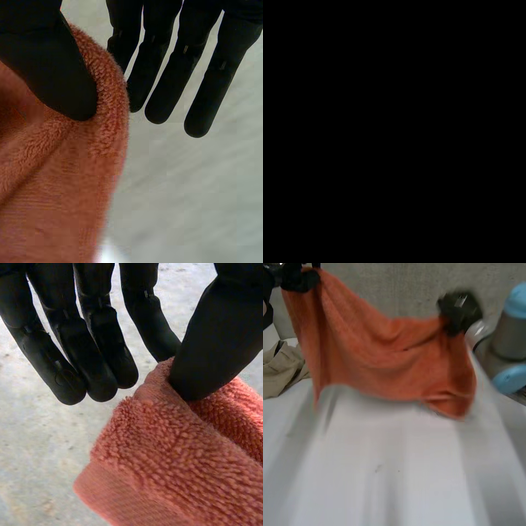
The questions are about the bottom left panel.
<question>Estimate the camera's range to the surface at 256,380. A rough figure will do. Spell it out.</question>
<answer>thirty-two inches</answer>
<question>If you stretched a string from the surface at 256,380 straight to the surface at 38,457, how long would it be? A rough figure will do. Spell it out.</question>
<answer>twenty-eight inches</answer>
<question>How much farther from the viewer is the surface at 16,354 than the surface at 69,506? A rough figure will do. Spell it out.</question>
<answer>four inches</answer>
